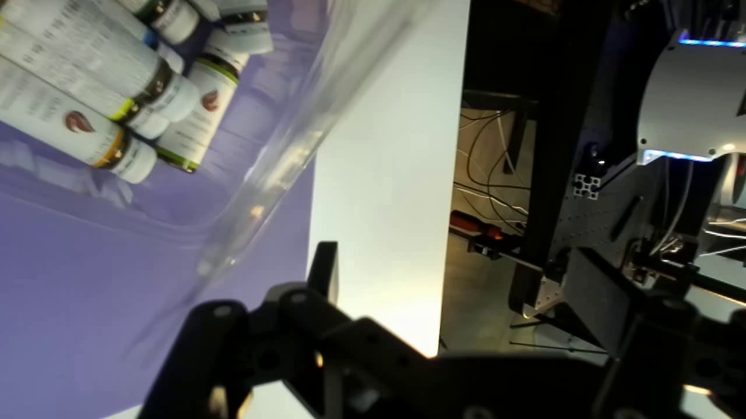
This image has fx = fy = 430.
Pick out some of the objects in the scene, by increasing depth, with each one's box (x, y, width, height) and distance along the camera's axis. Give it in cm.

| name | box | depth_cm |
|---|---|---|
| small white-capped bottle | [0, 22, 169, 117] | 16.1 |
| small white-capped bottle | [0, 58, 157, 125] | 17.8 |
| small white-capped bottle | [0, 0, 198, 122] | 17.8 |
| small white-capped bottle | [156, 29, 93, 144] | 23.3 |
| clear plastic container | [0, 0, 436, 296] | 28.9 |
| red screwdriver | [449, 210, 54, 30] | 65.3 |

